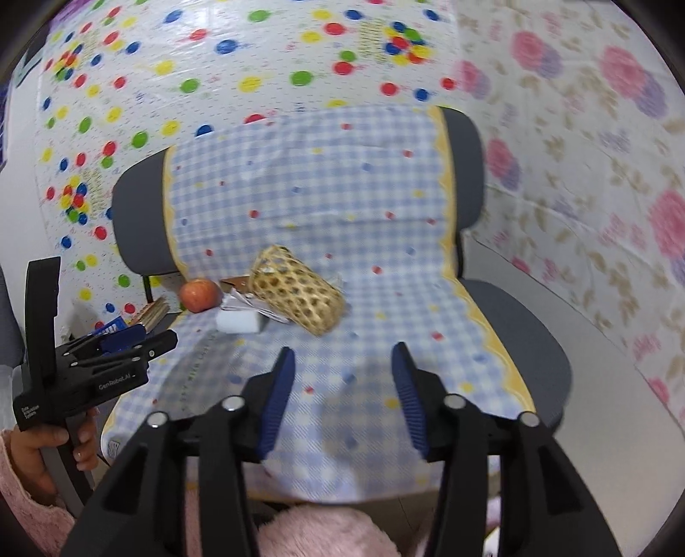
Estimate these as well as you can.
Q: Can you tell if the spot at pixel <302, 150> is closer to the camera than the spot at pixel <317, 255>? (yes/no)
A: Yes.
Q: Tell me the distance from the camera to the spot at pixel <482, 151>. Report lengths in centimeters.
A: 42.1 centimeters.
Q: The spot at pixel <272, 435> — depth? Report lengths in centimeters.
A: 7.6 centimeters.
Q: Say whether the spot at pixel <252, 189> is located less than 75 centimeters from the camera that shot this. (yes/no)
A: Yes.
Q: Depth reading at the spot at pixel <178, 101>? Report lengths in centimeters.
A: 41.7 centimeters.
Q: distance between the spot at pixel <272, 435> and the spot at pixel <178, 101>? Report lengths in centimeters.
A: 70.4 centimeters.
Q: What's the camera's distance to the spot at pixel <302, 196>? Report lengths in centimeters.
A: 45.1 centimeters.
